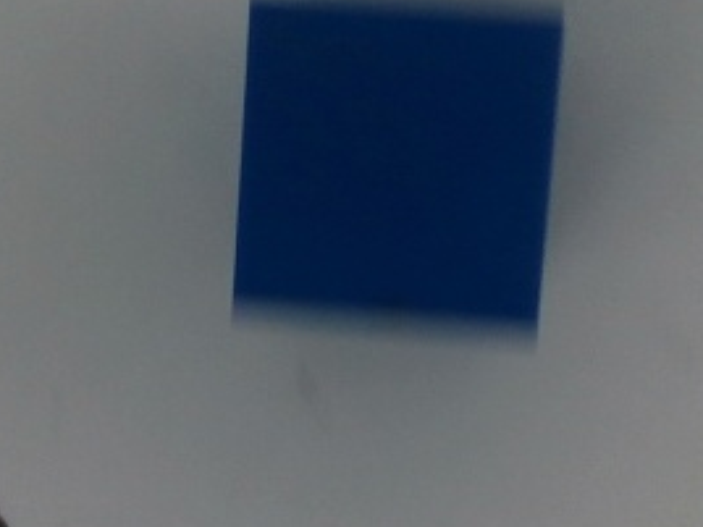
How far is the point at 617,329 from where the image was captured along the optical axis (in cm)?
24.0

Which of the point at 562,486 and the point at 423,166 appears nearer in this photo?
the point at 423,166

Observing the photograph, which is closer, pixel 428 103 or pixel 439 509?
pixel 428 103

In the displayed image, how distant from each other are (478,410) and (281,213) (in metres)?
0.07

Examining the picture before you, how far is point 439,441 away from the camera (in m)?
0.24

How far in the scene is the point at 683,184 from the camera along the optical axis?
238mm

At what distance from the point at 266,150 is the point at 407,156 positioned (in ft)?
0.08

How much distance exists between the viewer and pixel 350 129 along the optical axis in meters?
0.19

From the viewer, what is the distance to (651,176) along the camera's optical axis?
0.782 ft

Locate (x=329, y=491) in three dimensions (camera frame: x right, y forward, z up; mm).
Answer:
(-5, 245, -47)

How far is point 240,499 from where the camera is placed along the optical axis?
0.25m

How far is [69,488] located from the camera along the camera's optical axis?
247mm

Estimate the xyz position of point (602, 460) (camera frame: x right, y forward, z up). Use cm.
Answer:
(5.1, 24.2, -4.0)

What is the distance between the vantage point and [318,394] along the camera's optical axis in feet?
0.80

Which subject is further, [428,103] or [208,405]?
[208,405]

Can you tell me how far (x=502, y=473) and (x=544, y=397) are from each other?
18mm

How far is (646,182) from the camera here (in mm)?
239

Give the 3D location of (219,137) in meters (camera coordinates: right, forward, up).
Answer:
(-0.027, 0.241, 0.026)

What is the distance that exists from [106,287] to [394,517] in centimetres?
7.7

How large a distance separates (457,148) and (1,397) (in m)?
0.12

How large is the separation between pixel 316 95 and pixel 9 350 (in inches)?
3.82
